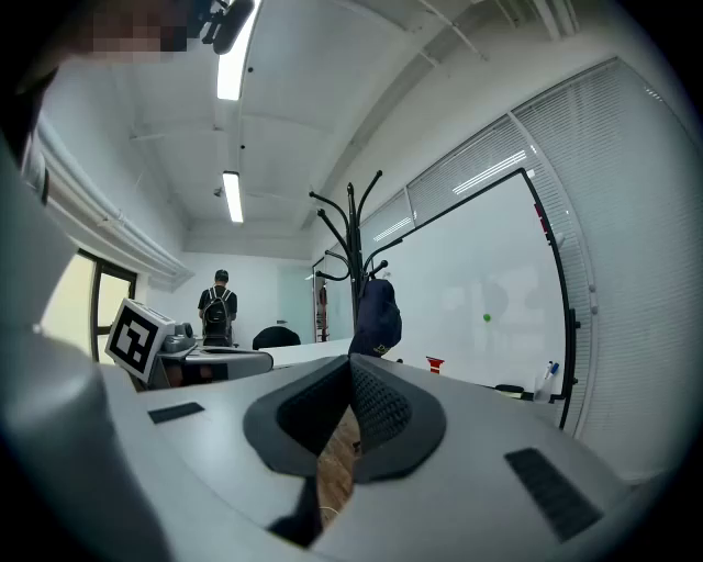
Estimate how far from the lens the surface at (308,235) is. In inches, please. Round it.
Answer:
153 in.
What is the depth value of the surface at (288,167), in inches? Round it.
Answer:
90 in.
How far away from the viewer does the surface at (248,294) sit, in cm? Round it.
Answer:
317 cm.
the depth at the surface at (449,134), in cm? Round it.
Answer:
101 cm.
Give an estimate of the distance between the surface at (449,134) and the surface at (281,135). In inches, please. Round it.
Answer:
81 in.
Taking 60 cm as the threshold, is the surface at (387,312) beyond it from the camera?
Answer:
No.
